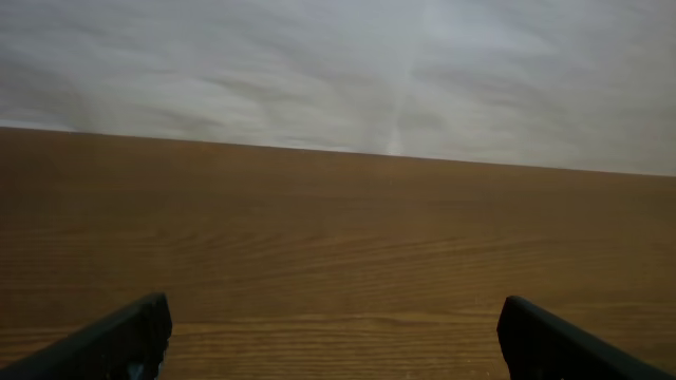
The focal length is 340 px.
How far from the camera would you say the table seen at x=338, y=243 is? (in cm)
About 41.3 centimeters
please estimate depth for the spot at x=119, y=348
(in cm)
About 7.8 centimeters
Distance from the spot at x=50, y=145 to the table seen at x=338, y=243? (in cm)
About 46.5 centimeters
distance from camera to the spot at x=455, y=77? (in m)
About 0.620 meters
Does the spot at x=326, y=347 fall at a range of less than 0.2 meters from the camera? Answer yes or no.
No
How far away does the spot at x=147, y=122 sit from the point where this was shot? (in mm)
About 575 millimeters
